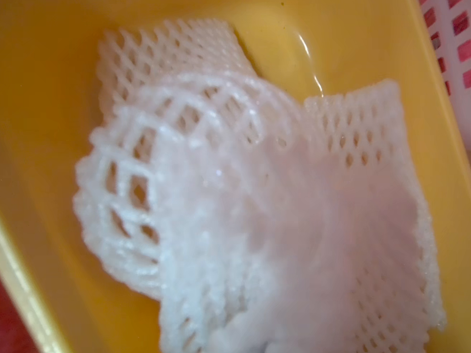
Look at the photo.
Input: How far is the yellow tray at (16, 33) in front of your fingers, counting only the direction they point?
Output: Roughly 2.0 centimeters.
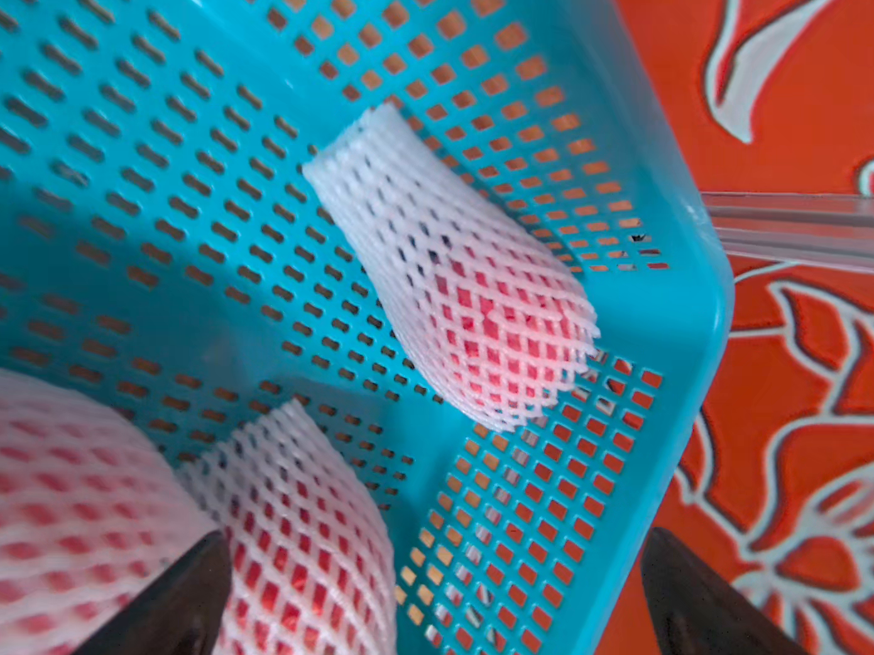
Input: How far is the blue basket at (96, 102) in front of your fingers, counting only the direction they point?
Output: Roughly 8.2 centimeters.
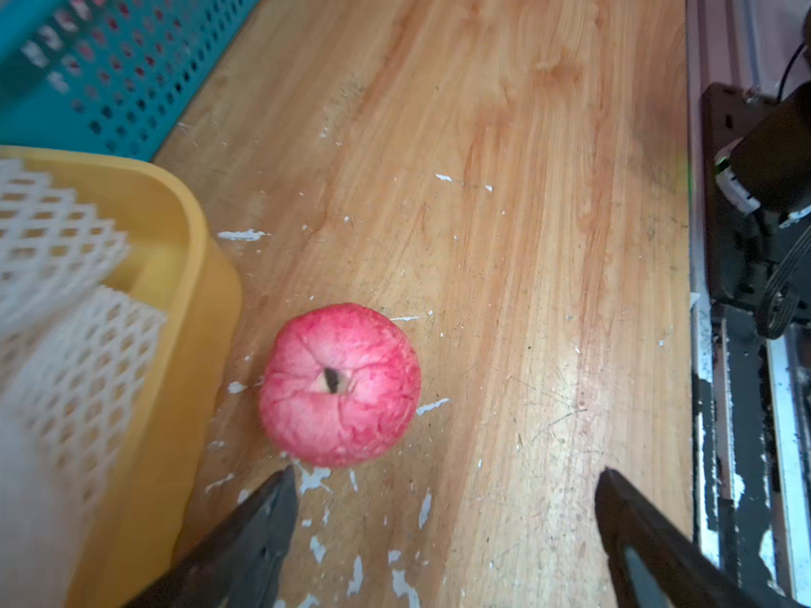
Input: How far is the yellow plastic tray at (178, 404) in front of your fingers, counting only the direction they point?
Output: Roughly 4.1 centimeters.
